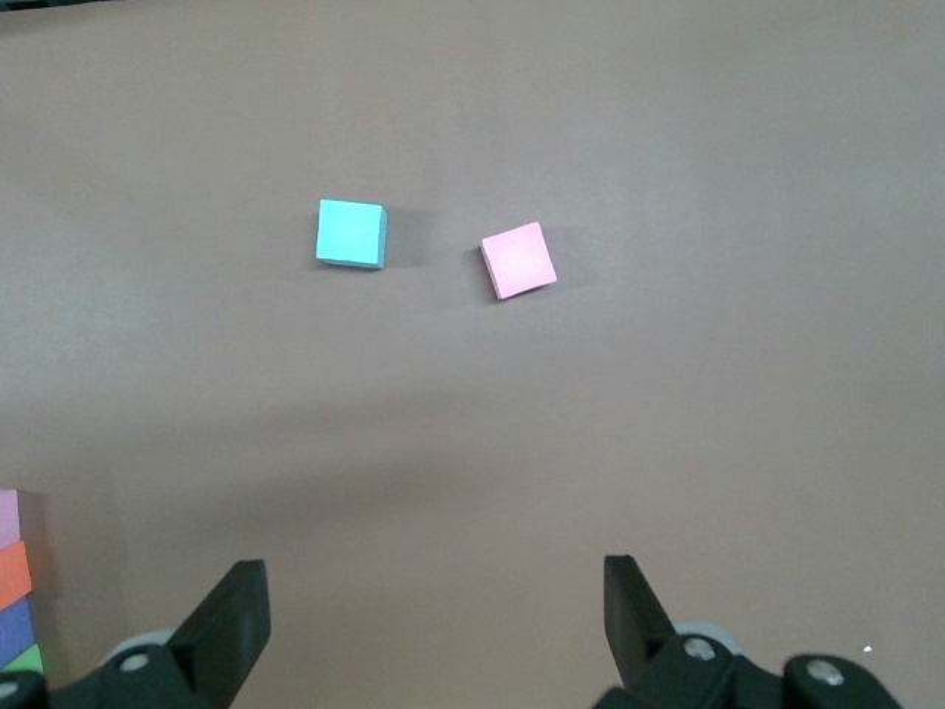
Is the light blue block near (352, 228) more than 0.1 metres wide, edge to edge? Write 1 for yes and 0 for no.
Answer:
0
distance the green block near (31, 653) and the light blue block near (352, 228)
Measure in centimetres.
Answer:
Best guess: 60.7 centimetres.
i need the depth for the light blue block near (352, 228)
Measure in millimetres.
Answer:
569 millimetres, roughly.
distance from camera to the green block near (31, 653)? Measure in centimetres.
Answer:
Maybe 64.6 centimetres.
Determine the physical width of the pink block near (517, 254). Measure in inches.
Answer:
Around 2.4 inches, I'd say.
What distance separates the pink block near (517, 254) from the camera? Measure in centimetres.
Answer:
About 57.1 centimetres.
